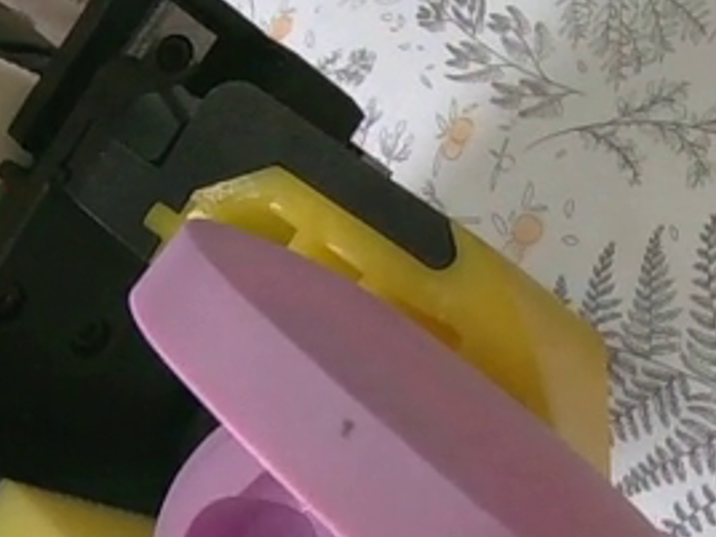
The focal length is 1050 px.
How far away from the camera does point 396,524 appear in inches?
2.60

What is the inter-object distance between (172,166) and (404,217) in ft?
0.105

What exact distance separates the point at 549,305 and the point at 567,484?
0.141ft

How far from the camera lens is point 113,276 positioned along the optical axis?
151mm

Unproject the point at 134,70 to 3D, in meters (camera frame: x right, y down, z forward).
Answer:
(-0.029, -0.026, 0.141)

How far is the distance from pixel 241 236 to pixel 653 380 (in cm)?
26.0

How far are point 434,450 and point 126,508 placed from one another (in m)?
0.090

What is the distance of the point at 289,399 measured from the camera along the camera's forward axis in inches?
2.83

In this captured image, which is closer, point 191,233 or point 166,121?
point 191,233

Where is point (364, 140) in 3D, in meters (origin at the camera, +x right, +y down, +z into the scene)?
(0.003, -0.054, 0.452)

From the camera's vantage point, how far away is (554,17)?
0.401 metres

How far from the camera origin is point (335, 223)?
122mm

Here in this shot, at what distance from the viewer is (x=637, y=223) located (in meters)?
0.348

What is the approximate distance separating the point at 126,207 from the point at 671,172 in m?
0.251

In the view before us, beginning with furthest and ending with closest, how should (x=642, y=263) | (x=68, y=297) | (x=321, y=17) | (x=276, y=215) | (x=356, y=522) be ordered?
(x=321, y=17), (x=642, y=263), (x=68, y=297), (x=276, y=215), (x=356, y=522)

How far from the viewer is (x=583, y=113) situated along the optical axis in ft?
1.238

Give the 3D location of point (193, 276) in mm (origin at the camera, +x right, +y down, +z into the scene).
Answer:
(-13, 1, 82)

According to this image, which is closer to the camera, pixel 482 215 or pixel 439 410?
pixel 439 410

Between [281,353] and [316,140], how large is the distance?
0.056 meters

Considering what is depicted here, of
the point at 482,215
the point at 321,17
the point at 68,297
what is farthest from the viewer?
the point at 321,17

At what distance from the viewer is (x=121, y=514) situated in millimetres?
139

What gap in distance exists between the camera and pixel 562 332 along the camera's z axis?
0.118 m

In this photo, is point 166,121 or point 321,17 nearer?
point 166,121
